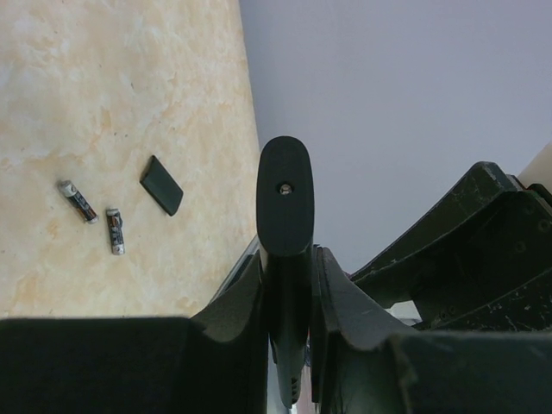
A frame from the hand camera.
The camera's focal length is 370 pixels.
| the spot at (x=178, y=175) vs the spot at (x=1, y=195) depth delta | 0.216 m. |
| the spot at (x=327, y=256) vs the spot at (x=547, y=372) depth delta | 0.110 m. |
| the spot at (x=391, y=155) vs the spot at (x=47, y=329) depth delta | 0.735 m. |
| sensor-to-spot at (x=306, y=105) distance | 0.776 m. |
| true distance the spot at (x=391, y=155) to the spot at (x=178, y=175) | 0.476 m. |
